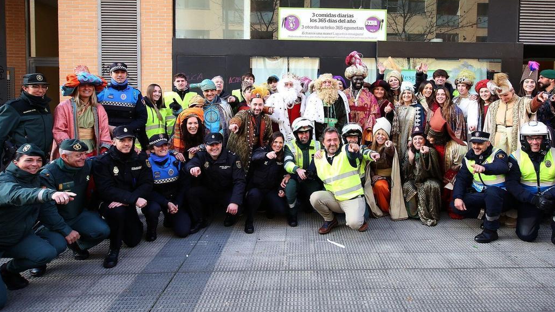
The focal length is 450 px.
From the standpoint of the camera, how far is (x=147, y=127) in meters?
6.45

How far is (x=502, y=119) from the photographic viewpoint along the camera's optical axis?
6.12m

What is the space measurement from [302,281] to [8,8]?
1122 cm

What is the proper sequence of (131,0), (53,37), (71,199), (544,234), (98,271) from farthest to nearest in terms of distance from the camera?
(53,37) → (131,0) → (544,234) → (98,271) → (71,199)

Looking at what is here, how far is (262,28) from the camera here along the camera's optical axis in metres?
9.77

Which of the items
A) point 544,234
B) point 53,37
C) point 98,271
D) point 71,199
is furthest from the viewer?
point 53,37

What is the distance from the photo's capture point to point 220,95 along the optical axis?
712 centimetres

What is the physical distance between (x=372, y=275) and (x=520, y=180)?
237 cm

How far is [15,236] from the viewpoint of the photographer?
3900 millimetres

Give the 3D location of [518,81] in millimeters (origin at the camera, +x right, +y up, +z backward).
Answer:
(5330, 1644, -9714)

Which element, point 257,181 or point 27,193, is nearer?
point 27,193

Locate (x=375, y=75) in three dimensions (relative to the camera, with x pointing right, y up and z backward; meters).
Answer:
(2.19, 1.80, -9.92)

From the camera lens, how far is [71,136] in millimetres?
5536

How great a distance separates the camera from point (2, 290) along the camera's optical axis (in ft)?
12.1

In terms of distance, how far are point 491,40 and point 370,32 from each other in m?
2.72

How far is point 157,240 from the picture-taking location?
5415mm

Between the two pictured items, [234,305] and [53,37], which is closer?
[234,305]

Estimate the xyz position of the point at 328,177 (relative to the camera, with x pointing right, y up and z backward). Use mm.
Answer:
(649, -271, -5608)

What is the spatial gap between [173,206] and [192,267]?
1071 mm

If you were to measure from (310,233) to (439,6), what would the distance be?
22.5ft

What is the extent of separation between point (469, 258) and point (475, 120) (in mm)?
2682

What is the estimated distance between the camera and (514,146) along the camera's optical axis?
597cm

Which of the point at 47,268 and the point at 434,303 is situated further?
the point at 47,268
